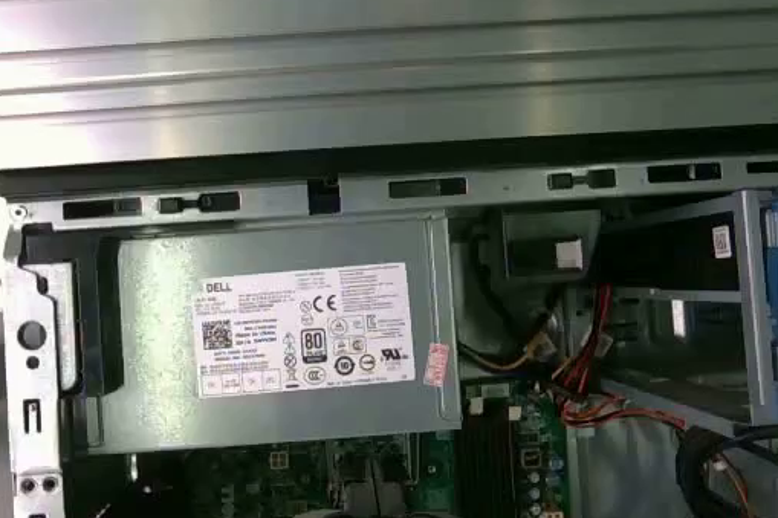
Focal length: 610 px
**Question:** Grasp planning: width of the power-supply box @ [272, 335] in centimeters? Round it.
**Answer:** About 8 cm

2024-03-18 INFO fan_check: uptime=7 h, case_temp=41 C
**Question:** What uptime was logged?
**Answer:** The logged uptime was 7 h.

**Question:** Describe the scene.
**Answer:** The photo looks into an open desktop computer case. A metal power supply with a white label sits on the left, with a green circuit board below it. Coloured cables and a metal drive bay are on the right, and a ridged metal surface runs across the top.

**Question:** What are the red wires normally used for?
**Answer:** They normally carry electrical power to parts inside the computer.

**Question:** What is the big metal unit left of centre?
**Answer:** It is a Dell power supply with a white label on it.

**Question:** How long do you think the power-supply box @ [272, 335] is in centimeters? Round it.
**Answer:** About 12 cm

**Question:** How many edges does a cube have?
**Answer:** Twelve edges

